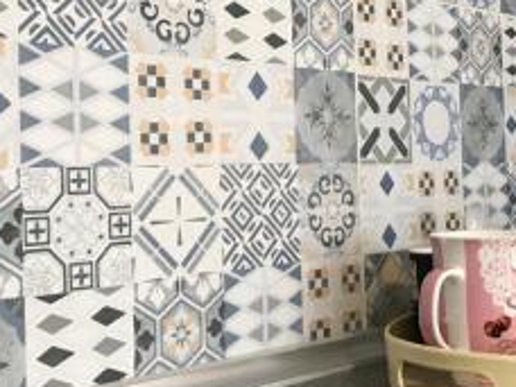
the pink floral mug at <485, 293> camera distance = 117.7 cm
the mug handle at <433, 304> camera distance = 118.4 cm
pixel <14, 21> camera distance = 113.1 cm
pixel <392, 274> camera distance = 142.1 cm
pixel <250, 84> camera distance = 128.9 cm
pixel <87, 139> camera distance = 116.9 cm
